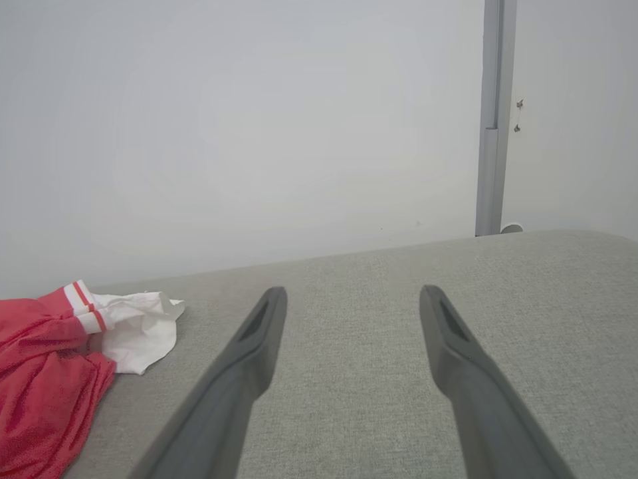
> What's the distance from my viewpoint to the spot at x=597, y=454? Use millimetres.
Roughly 165 millimetres.
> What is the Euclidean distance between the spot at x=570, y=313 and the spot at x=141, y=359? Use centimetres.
Roughly 37.0 centimetres.
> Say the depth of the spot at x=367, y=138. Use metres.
Roughly 0.515 metres.
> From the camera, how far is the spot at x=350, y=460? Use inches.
Roughly 7.6 inches.
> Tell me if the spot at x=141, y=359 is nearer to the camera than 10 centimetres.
No.
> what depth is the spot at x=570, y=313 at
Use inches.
Roughly 10.0 inches.
